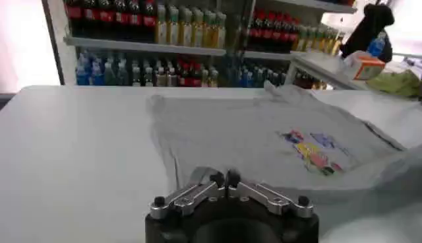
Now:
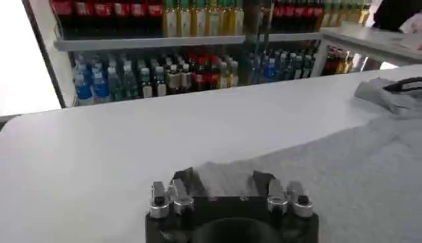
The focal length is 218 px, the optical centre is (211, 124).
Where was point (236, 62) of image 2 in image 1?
[217, 71]
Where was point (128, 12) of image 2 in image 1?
[127, 21]
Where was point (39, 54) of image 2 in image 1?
[52, 45]
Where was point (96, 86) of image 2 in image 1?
[94, 77]
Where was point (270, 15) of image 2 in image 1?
[247, 35]
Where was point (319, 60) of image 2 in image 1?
[289, 78]
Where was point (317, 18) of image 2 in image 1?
[292, 42]
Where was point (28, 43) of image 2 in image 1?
[45, 35]
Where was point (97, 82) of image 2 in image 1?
[95, 74]
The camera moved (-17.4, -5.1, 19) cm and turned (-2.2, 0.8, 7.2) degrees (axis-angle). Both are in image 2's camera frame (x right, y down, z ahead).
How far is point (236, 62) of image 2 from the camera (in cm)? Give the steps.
Same point in image 1: (217, 71)
Lens distortion: small
With the camera's turn undone = (217, 71) rotated by (2.2, -0.8, -7.2) degrees = (207, 62)
Disparity in x = 207 - 236 = -29 px
Pixels from centre = 207 - 211 = -4 px
Depth = (focal length × move right - pixels from centre × move ahead) / disparity = (218 × (-17.4) - (-4) × 19) / (-29) = (-3793.2 - (-76)) / (-29) = -3717.2 / (-29) = 128.2 cm
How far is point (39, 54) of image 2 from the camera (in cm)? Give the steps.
Same point in image 1: (52, 45)
Lens distortion: small
With the camera's turn undone = (52, 45) rotated by (2.2, -0.8, -7.2) degrees = (36, 56)
Disparity in x = 36 - 39 = -3 px, too small to triangulate
Depth ≈ 139.9 cm
